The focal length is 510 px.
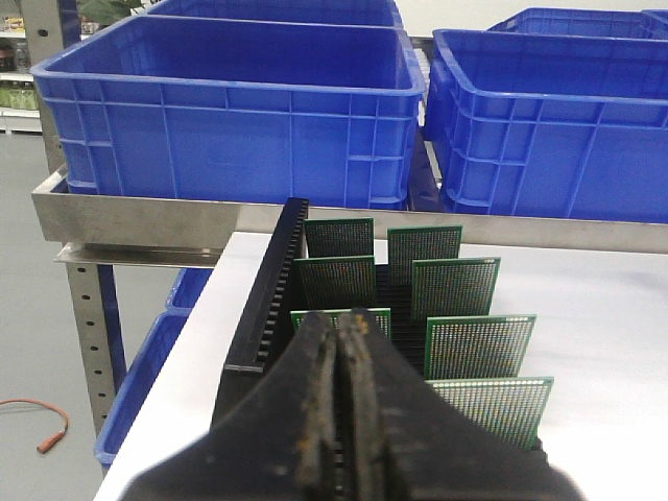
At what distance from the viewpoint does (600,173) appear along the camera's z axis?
1.922ft

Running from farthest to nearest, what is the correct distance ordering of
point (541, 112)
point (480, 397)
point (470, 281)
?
point (541, 112), point (470, 281), point (480, 397)

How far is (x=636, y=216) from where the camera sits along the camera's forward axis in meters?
0.615

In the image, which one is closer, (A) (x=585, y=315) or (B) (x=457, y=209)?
(A) (x=585, y=315)

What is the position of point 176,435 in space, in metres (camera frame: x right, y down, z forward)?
(-0.102, 0.135, 0.334)

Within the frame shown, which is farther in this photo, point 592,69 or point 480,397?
point 592,69

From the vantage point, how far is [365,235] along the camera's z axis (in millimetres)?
445

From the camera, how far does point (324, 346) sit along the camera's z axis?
10.8 centimetres

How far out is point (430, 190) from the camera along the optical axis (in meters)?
0.662

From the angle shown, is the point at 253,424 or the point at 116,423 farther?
the point at 116,423

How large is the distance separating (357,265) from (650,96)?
2.344 feet

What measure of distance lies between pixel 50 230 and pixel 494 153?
537 millimetres

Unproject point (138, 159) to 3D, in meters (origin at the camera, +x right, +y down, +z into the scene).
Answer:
(-0.226, -0.079, 0.592)

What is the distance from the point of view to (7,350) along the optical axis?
152.4cm

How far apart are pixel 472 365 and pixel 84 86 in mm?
476

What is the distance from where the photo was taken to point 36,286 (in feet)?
6.077

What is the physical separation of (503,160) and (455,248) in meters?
0.200

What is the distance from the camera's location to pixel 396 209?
0.622m

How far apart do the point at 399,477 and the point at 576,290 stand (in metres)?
0.523

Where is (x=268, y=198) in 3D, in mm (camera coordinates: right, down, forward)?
(-80, -34, 616)

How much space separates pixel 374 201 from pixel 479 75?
35.7 centimetres

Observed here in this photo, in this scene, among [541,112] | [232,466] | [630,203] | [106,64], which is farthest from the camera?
[106,64]

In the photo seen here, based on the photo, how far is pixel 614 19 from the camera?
1.692 m
